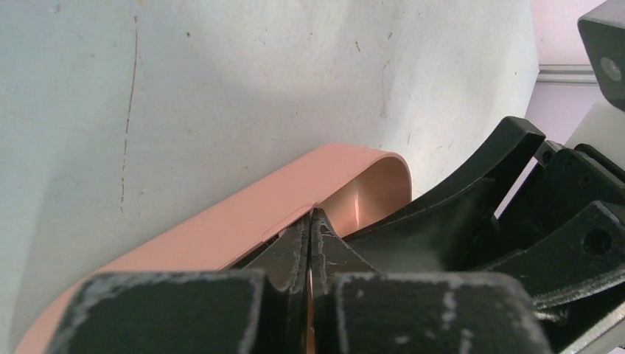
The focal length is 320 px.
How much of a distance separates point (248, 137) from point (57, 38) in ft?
0.245

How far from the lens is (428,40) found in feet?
0.822

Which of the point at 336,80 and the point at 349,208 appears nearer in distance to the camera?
the point at 336,80

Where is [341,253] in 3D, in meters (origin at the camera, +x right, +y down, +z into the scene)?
(0.008, 0.022, 0.091)

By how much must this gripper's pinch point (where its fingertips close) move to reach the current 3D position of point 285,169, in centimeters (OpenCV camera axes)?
(-1.3, -2.2, 1.1)

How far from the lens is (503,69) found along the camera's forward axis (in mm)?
424

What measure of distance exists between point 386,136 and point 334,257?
16.8 centimetres

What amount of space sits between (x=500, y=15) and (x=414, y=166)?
0.229 m

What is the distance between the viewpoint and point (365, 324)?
0.031 metres

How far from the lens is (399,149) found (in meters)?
0.258

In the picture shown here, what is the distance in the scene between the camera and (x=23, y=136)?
0.089m

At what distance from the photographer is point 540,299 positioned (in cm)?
9.8

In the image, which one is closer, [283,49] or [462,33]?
[283,49]

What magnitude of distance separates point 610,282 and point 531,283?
0.019m

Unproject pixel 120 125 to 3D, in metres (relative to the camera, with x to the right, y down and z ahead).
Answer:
(-0.066, -0.018, 0.107)

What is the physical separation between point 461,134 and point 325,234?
30.7 centimetres

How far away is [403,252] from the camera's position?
16.0 centimetres

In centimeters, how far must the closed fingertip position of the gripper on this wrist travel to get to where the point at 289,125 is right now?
4.9

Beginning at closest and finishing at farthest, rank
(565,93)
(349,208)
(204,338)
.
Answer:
1. (204,338)
2. (349,208)
3. (565,93)

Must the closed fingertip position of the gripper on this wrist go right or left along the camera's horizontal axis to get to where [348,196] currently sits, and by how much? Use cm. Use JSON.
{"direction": "right", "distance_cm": 2.5}

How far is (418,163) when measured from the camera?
292mm

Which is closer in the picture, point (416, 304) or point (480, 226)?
point (416, 304)

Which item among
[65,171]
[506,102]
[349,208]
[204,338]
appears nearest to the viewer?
[204,338]

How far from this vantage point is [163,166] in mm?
121

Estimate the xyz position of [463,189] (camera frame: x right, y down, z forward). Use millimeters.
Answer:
(70, 5, 148)

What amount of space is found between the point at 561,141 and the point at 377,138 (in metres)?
0.596

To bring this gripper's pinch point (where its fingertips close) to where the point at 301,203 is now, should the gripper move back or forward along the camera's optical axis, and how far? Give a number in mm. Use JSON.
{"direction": "back", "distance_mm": 22}
